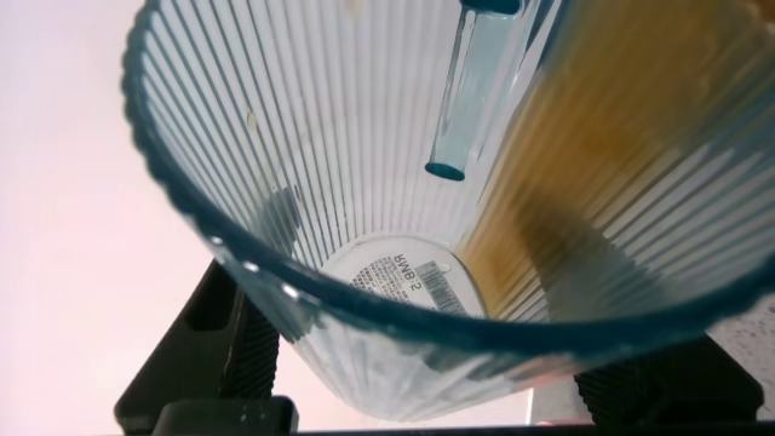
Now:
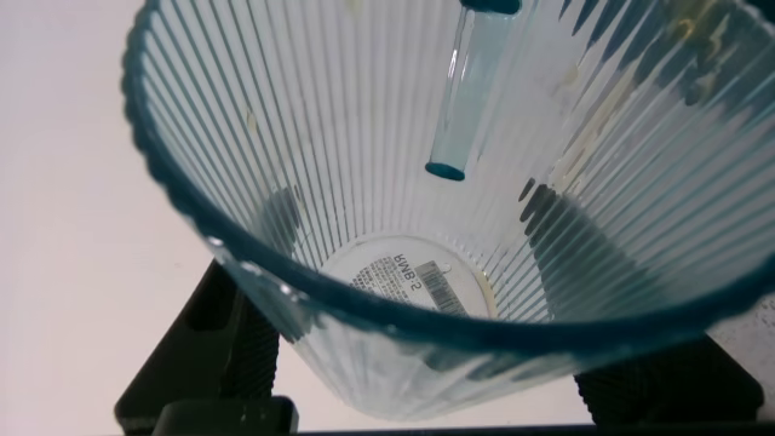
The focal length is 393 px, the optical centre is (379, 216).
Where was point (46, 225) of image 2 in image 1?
out of view
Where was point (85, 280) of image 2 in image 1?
out of view
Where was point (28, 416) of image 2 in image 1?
out of view
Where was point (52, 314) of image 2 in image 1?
out of view
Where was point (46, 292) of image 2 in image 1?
out of view
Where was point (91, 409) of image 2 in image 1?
out of view
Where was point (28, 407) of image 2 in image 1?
out of view
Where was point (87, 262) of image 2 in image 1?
out of view
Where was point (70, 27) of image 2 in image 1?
out of view
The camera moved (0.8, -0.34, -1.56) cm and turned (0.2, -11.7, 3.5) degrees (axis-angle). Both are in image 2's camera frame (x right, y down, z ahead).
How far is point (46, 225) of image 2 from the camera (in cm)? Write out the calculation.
In image 1: out of view, so can't triangulate
Estimated depth ≈ 35.7 cm
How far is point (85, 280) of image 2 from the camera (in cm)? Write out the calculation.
In image 1: out of view, so can't triangulate
Estimated depth ≈ 34.7 cm
